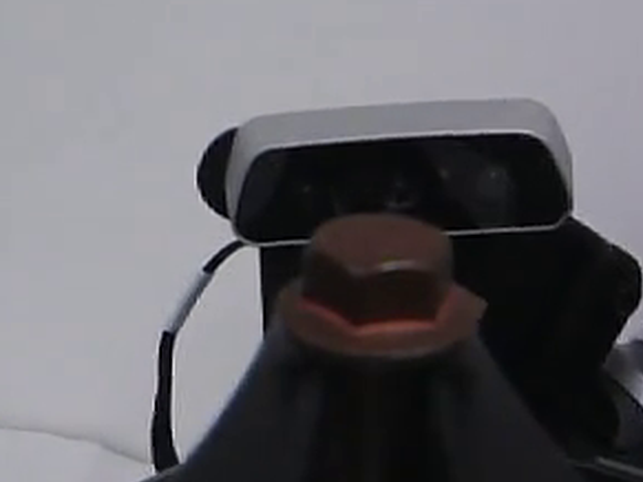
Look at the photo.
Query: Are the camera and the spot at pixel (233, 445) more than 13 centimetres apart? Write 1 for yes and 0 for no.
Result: 0
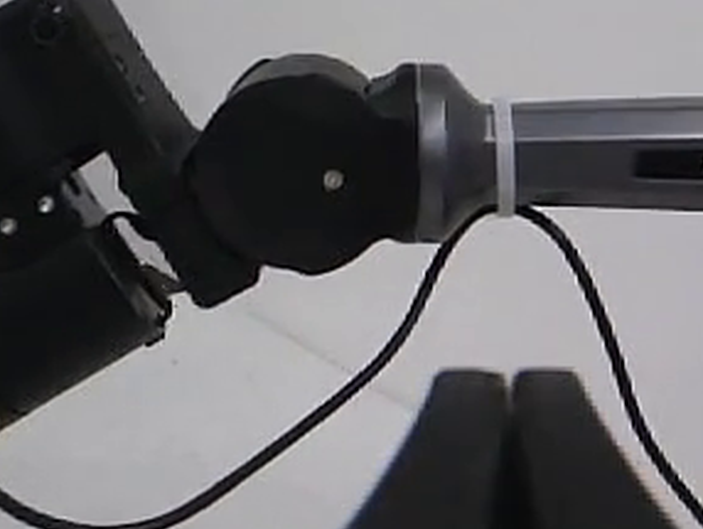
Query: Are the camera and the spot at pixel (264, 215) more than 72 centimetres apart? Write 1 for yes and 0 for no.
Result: 0
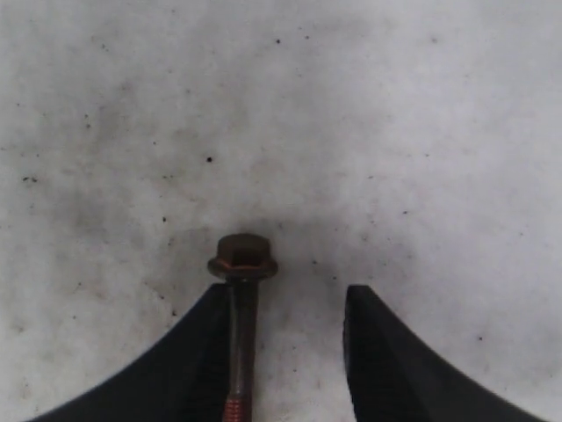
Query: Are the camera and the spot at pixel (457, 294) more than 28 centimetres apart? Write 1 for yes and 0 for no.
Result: 0
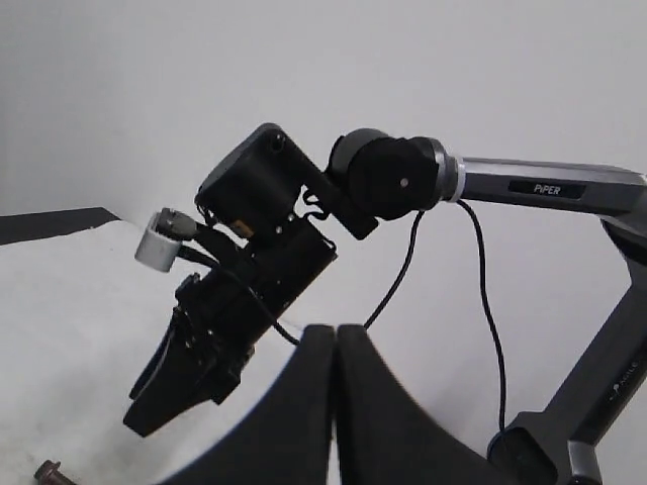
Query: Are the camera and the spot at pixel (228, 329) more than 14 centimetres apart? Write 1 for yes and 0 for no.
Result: 1
